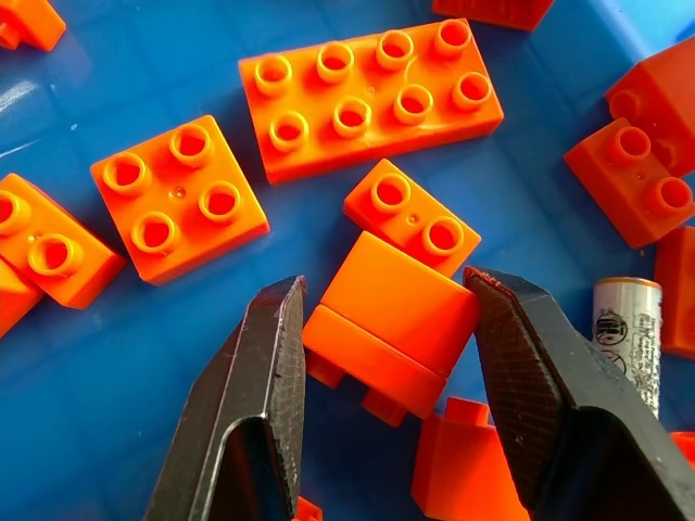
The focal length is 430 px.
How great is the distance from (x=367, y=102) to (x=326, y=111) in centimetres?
1.1

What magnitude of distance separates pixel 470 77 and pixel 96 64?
0.102 m

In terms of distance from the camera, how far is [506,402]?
0.266ft

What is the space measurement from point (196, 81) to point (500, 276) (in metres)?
0.095

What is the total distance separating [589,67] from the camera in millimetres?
126

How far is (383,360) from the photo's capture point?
0.088 meters

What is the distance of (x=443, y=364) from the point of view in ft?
0.289

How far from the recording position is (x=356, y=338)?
90mm

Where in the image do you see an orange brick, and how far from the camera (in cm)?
(397, 315), 9.1 cm

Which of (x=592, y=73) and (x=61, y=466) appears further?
(x=592, y=73)

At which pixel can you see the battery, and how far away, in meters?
(629, 335), 0.097 meters

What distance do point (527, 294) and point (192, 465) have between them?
0.210 ft

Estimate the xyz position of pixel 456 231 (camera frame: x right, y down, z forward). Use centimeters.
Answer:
(2.7, -0.7, 10.0)

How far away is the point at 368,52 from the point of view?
11.0 cm

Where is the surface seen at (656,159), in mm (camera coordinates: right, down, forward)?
(81, -26, 109)

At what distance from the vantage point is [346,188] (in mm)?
113

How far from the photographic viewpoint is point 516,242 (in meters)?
0.114

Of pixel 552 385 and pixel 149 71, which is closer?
pixel 552 385
